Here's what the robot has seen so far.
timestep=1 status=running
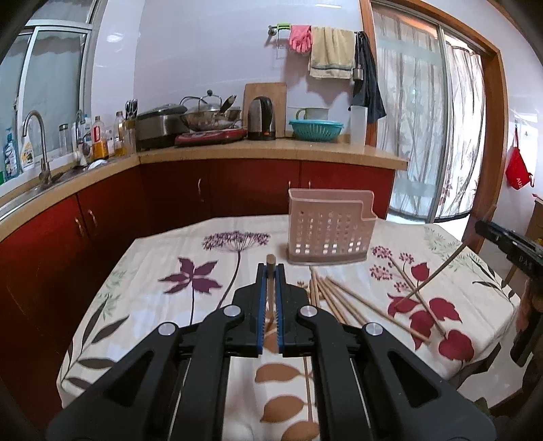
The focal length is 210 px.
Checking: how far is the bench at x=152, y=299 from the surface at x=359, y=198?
about 46.1cm
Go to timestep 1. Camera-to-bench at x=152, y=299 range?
about 31.9cm
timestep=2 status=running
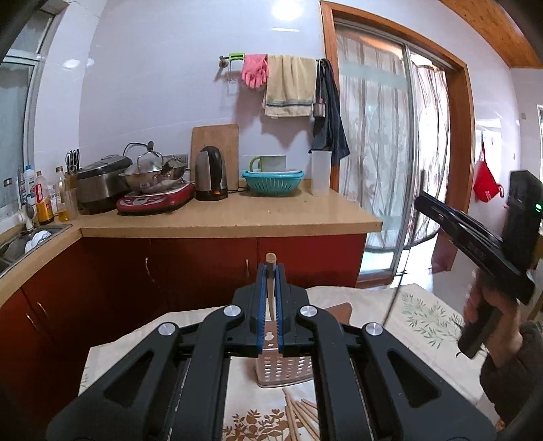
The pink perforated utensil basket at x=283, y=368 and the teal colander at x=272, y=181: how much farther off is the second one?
about 58.3cm
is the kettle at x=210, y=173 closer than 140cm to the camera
yes
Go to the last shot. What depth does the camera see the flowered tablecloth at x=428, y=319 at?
about 40.9cm
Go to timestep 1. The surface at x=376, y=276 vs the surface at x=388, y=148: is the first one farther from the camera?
no
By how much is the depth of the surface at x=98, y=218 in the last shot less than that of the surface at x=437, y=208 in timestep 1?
68.0cm
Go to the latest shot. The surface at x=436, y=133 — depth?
about 129.2cm
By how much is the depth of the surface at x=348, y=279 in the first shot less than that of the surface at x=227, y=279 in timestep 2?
28.7cm
